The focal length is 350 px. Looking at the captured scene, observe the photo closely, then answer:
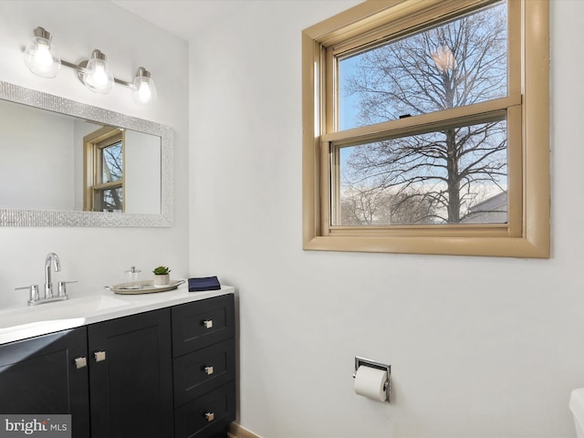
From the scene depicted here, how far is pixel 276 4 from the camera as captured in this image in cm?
180

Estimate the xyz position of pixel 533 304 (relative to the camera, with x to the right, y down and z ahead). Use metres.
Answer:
(0.78, 0.28, 1.13)

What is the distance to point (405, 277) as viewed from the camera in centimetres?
139

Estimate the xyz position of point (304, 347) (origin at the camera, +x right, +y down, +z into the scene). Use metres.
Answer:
(0.06, 0.62, 1.69)

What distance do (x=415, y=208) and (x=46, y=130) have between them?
1.70 metres

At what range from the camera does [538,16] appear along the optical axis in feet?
3.63

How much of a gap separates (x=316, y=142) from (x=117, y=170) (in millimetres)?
1071

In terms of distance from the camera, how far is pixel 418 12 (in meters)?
1.44

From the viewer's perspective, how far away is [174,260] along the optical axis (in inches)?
84.6

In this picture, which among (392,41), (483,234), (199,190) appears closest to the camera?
(483,234)

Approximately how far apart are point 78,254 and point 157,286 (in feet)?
1.33

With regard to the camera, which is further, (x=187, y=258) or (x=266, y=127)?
(x=187, y=258)

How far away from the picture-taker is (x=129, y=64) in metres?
1.96

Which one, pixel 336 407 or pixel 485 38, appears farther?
pixel 336 407

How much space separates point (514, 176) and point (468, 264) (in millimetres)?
342

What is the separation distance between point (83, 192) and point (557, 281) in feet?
6.57

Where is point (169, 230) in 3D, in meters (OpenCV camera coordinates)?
(-0.74, 0.07, 2.12)

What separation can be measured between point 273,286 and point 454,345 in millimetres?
875

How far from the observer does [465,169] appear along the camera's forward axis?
1.35 metres

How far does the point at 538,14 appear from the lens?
1.11 metres

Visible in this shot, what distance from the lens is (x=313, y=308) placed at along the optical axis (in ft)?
5.42

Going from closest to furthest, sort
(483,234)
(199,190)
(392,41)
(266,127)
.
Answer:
(483,234), (392,41), (266,127), (199,190)

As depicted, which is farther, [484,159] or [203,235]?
[203,235]
